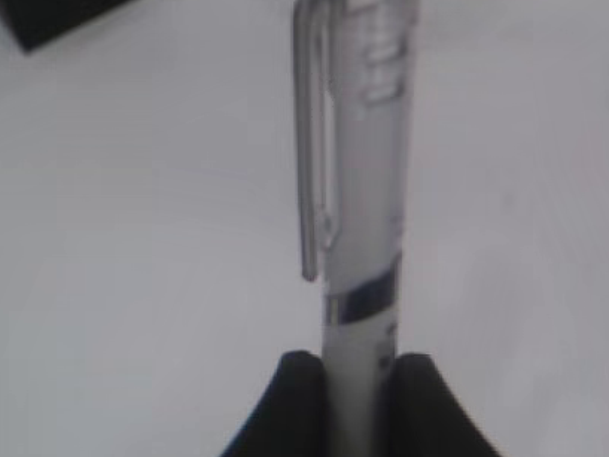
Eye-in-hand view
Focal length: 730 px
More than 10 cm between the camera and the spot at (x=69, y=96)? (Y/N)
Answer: Y
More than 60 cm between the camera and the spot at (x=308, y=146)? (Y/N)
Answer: N
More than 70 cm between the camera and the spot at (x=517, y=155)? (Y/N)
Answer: N
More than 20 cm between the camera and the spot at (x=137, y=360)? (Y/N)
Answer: Y
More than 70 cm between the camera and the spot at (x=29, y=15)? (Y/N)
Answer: N
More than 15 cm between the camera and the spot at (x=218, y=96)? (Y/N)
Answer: Y
